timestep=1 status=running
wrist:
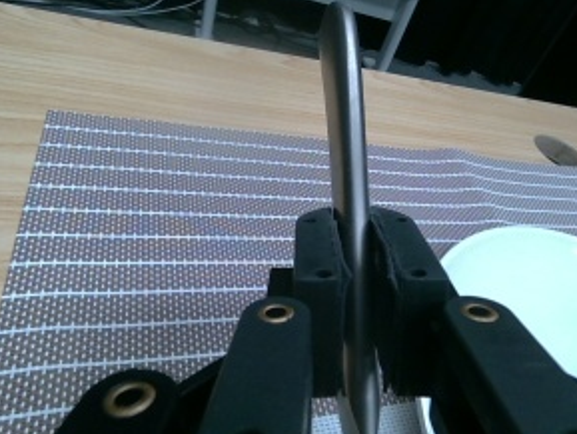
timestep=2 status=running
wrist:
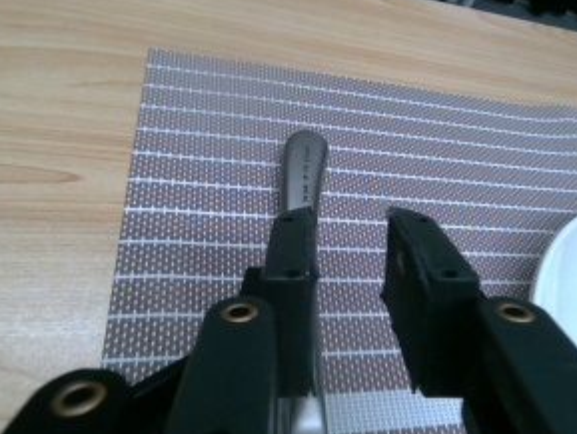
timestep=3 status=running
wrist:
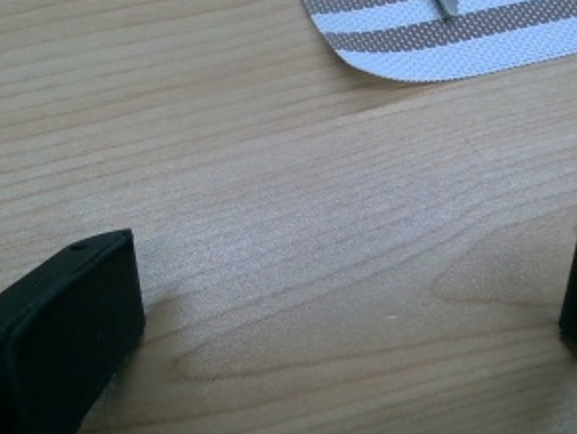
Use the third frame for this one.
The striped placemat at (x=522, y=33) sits 5.2 inches from the camera.
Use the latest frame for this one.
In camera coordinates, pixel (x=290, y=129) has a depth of 4.7 inches.
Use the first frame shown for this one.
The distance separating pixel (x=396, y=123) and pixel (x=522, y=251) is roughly 4.9 inches.
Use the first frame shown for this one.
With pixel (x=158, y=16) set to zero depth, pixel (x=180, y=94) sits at -54.8 inches.
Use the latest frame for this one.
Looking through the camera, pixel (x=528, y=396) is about 3.4 inches away.
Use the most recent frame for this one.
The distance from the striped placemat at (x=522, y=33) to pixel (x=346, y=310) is 4.2 inches.
